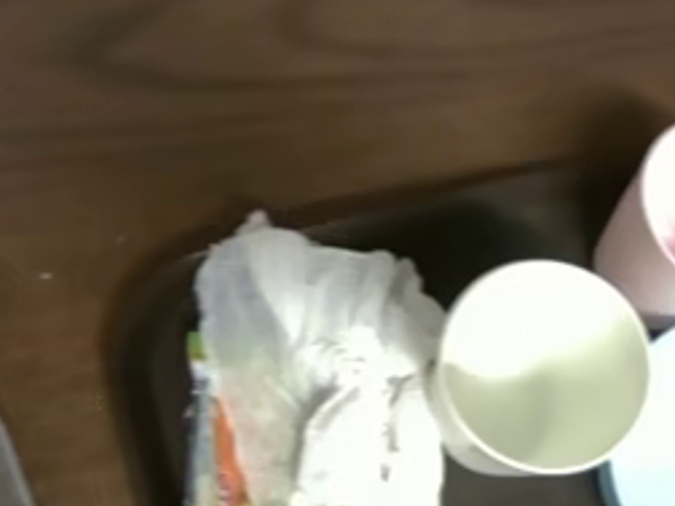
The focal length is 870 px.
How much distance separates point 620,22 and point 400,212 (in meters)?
0.170

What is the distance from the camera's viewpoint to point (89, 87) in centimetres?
41.8

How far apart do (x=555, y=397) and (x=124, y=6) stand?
273 millimetres

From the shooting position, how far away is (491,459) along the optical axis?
11.31 inches

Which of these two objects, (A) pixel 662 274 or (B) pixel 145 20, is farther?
(B) pixel 145 20

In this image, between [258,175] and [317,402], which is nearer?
[317,402]

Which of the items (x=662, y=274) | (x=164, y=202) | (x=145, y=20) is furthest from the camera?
(x=145, y=20)

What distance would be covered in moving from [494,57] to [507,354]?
0.629ft

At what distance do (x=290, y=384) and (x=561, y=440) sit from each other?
11.2 cm

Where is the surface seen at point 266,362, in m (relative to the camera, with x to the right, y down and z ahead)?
(-0.026, 0.044, 0.354)

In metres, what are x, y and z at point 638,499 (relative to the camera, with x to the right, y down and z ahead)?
(0.129, 0.107, 0.354)

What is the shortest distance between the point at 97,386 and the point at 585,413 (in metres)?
0.193

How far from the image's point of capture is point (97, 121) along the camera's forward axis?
413mm

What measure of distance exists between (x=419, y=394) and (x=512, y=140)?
0.146 m

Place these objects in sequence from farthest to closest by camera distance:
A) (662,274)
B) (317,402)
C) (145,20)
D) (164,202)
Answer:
(145,20)
(164,202)
(317,402)
(662,274)

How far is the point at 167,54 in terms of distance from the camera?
1.404 feet

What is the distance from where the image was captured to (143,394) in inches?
14.39

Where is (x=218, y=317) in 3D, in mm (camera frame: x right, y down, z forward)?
(-45, 26, 360)

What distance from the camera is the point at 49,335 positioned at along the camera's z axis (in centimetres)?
37.6

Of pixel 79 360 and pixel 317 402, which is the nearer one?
pixel 317 402

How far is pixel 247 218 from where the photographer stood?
400 mm

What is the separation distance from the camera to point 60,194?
399mm

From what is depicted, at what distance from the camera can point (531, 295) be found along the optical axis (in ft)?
1.012
